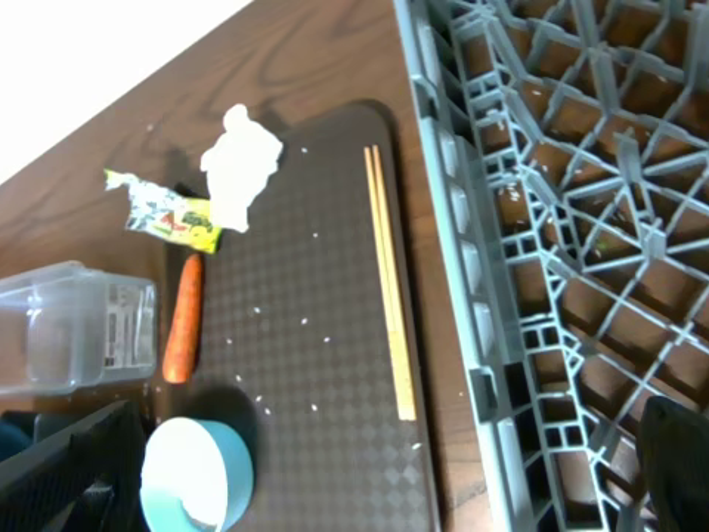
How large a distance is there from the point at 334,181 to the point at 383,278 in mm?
110

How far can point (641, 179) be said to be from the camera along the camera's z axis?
0.297 metres

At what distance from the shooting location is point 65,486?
2.99 inches

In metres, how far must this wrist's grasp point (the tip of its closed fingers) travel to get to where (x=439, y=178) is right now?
0.221

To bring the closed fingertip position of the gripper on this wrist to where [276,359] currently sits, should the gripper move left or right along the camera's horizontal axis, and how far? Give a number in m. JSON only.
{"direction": "left", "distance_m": 0.081}

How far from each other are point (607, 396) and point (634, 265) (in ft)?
0.295

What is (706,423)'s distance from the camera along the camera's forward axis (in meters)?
0.074

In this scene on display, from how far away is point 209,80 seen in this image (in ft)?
1.921

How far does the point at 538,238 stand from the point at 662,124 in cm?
10.7

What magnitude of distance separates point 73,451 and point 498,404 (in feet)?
0.784

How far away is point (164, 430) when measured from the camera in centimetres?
48.5

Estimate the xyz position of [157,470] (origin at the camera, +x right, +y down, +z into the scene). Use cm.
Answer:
(-19.5, 20.4, 49.5)

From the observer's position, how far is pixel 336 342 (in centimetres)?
43.4

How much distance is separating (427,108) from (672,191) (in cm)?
16.7

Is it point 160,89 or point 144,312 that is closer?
point 144,312

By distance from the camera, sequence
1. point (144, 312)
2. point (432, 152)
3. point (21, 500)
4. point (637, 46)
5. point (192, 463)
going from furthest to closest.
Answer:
point (144, 312)
point (192, 463)
point (637, 46)
point (432, 152)
point (21, 500)

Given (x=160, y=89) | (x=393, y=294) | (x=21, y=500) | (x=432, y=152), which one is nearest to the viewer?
(x=21, y=500)

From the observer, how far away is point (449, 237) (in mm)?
283

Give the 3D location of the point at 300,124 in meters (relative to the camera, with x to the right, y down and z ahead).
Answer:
(-0.054, -0.144, 0.494)

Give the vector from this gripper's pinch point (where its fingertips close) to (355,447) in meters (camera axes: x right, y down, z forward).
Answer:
(-0.006, 0.120, 0.315)

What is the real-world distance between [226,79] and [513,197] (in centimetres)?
38.0

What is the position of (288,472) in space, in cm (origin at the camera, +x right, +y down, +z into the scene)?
(-5.9, 18.8, 44.5)

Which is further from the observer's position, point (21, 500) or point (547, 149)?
point (547, 149)

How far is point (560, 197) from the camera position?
0.329 m

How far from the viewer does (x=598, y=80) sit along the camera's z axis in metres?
0.276

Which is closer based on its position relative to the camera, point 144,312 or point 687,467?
point 687,467

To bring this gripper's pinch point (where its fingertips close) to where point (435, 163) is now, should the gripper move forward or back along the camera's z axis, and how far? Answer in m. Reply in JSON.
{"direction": "forward", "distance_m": 0.201}
